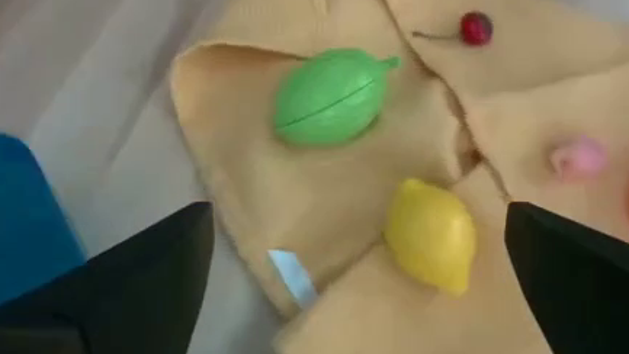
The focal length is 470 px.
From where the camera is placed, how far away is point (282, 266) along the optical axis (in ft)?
0.790

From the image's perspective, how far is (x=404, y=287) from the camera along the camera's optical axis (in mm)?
245

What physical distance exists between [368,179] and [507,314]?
100 mm

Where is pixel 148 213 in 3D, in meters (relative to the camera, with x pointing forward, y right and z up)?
(0.243, -0.083, -0.018)

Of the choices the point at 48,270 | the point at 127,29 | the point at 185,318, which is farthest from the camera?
the point at 127,29

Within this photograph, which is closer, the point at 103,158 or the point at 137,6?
the point at 103,158

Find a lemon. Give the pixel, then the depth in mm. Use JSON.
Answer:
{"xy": [430, 235], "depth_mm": 225}

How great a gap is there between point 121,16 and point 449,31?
0.215 meters

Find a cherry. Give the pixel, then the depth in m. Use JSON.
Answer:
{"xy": [474, 28], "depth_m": 0.306}

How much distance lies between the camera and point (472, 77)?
0.295 m

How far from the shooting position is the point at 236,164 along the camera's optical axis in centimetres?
25.7

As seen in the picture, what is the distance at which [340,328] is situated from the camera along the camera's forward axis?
228 millimetres

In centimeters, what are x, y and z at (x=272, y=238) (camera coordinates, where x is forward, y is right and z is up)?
(24.5, -2.1, -3.1)

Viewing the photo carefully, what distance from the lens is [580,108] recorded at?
297 mm

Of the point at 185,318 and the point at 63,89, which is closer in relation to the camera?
the point at 185,318

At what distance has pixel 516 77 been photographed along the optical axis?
0.303 m

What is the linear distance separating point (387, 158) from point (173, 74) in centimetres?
12.9

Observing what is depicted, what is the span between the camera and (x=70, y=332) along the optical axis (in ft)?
0.184

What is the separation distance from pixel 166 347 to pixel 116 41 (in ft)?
0.811
